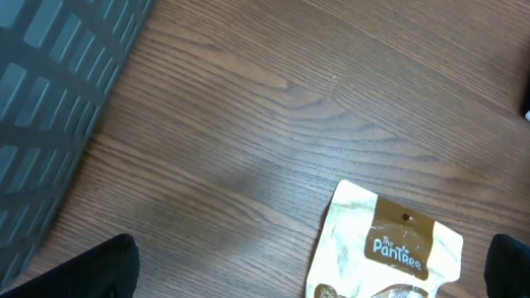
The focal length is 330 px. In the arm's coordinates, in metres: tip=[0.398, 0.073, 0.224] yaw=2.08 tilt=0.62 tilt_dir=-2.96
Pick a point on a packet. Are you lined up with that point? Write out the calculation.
Packet: pixel (388, 253)
Going straight down, the gripper lands at: (250, 199)
Offset right in the picture ≈ 0.131 m
Offset up in the picture ≈ -0.049 m
Picture right, in the arm's axes = (cos(yaw), sin(yaw)) = (cos(2.08), sin(2.08)) = (-0.487, 0.873)
Picture up, in the arm's axes = (-sin(yaw), cos(yaw)) = (-0.873, -0.487)
Move = offset right × picture right + offset up × picture up = 0.131 × (-0.487, 0.873) + (-0.049) × (-0.873, -0.487) = (-0.021, 0.138) m
New position = tip + move = (0.398, 0.073) + (-0.021, 0.138) = (0.377, 0.211) m
Distance to move = √((-0.021)² + 0.138²) = 0.140 m
Lined up (within 0.02 m)? 0.140 ≥ 0.02, so no
